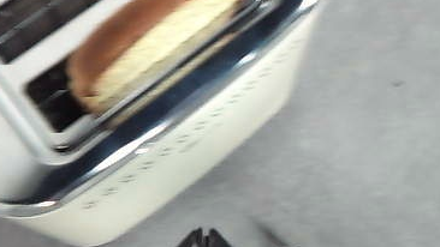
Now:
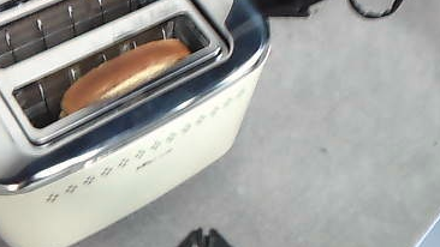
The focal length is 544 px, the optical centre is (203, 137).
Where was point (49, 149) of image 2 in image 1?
[75, 154]
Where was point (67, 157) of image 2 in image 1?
[98, 161]
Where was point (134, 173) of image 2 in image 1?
[179, 156]
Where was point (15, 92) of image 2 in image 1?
[27, 87]
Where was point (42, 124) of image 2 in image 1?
[64, 121]
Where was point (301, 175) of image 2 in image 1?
[374, 118]
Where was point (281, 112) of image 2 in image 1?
[343, 44]
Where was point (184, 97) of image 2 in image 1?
[227, 65]
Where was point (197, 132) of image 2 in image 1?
[248, 98]
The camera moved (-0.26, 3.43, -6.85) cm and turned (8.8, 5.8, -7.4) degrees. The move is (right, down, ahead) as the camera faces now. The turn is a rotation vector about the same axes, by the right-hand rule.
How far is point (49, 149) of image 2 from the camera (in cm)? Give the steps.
Match in image 1: (75, 154)
Lens distortion: small
Without the rotation = (75, 154) rotated by (-8.8, -5.8, 7.4) degrees = (6, 219)
Disparity in y = 219 − 149 = 70 px
Pixels from centre = 219 − 137 = 82 px
Depth = (focal length × move down − pixels from centre × move ahead) / disparity = (544 × 3.43 − 82 × (-6.85)) / 70 = (1865.92 − (-561.7)) / 70 = 2427.62 / 70 = 34.7 cm
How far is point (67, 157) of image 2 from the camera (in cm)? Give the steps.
Match in image 1: (98, 161)
Lens distortion: small
Without the rotation = (98, 161) rotated by (-8.8, -5.8, 7.4) degrees = (29, 229)
Disparity in y = 229 − 157 = 72 px
Pixels from centre = 229 − 137 = 92 px
Depth = (focal length × move down − pixels from centre × move ahead) / disparity = (544 × 3.43 − 92 × (-6.85)) / 72 = (1865.92 − (-630.2)) / 72 = 2496.12 / 72 = 34.7 cm
